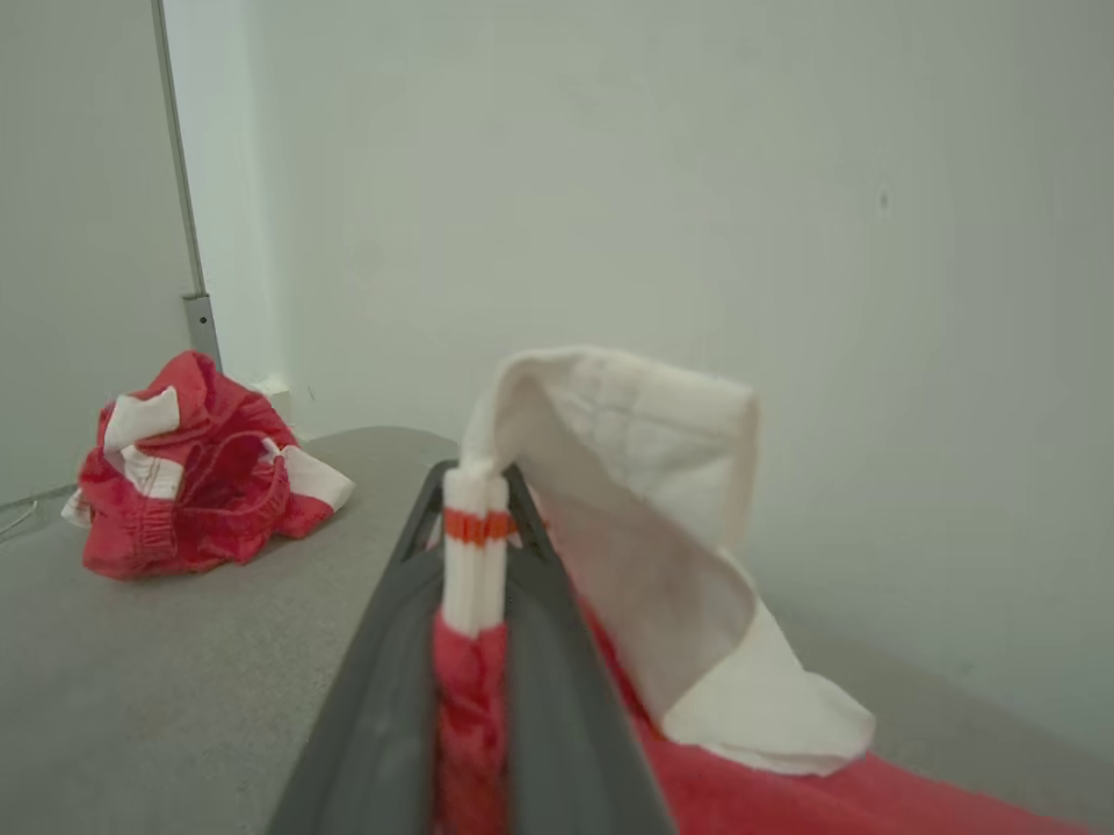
the fabric at (202, 483) width estimate ... 4.9 inches
